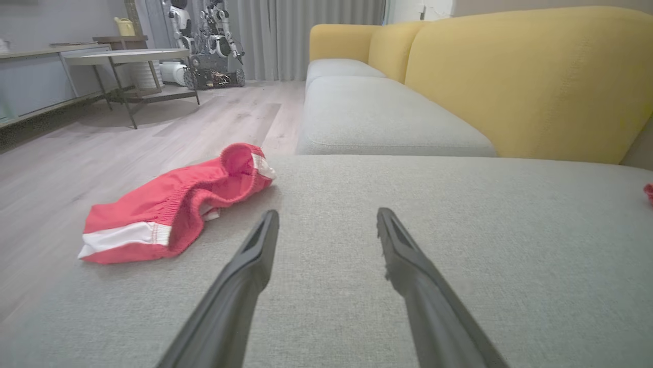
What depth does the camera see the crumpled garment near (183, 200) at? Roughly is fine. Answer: About 28cm.
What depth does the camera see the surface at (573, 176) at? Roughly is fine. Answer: About 43cm.
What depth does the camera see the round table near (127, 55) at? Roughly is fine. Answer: About 155cm.
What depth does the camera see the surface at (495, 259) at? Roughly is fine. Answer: About 26cm.
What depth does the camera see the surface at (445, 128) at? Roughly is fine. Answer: About 71cm.
